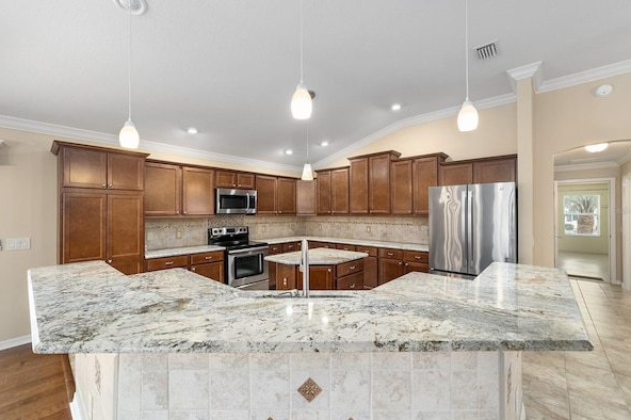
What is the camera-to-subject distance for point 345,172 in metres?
5.25

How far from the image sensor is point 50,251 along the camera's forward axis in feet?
10.6

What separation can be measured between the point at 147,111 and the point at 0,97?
1.24 metres

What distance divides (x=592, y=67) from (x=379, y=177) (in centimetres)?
266

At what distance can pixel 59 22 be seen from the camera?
6.28 ft

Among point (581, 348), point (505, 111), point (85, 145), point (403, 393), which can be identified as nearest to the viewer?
point (581, 348)

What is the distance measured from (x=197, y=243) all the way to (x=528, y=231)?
181 inches

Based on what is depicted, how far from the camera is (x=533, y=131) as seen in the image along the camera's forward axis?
3236 mm

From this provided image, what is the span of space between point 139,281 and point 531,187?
3.71 meters

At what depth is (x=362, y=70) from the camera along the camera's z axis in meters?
2.92

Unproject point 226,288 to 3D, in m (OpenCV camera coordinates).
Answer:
(-0.55, 0.48, 1.70)

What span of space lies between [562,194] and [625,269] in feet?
12.4

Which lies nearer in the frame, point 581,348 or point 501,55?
point 581,348

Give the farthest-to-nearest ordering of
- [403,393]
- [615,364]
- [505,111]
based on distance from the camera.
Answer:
[505,111] → [615,364] → [403,393]

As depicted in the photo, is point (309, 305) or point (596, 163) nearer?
point (309, 305)

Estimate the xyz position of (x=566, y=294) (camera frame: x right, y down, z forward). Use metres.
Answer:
(1.10, 0.37, 1.25)

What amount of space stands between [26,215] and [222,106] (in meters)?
2.53

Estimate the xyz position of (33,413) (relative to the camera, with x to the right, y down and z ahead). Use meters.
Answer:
(-2.13, 1.53, 2.06)

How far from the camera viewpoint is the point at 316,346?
0.73m

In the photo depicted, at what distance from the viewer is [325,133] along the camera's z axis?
4700 mm

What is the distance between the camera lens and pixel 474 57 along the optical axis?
108 inches

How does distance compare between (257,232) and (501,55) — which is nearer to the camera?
(501,55)

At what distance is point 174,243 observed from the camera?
4.41m
